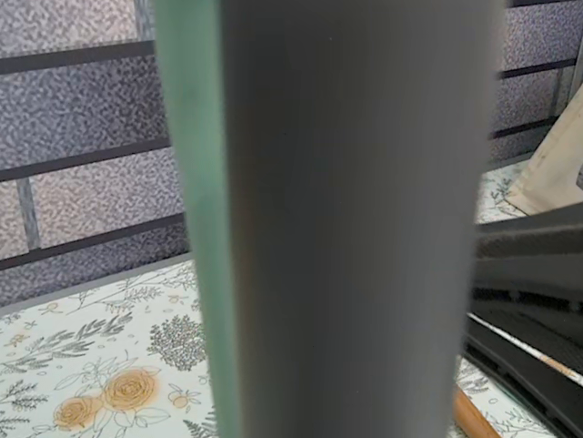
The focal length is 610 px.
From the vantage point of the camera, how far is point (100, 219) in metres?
0.614

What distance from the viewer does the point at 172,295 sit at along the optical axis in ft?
1.934

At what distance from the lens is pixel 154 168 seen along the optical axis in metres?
0.617

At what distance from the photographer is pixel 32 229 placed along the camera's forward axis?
0.586 meters

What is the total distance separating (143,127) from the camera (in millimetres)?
592

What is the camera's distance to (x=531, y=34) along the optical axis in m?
0.781

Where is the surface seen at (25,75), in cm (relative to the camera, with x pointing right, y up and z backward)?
(-22.3, 11.6, -52.0)

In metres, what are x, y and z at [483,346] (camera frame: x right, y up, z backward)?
(0.051, -0.030, -0.162)

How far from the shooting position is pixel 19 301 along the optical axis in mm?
614

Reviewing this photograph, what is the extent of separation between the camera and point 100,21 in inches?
20.74

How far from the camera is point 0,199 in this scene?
0.560 m
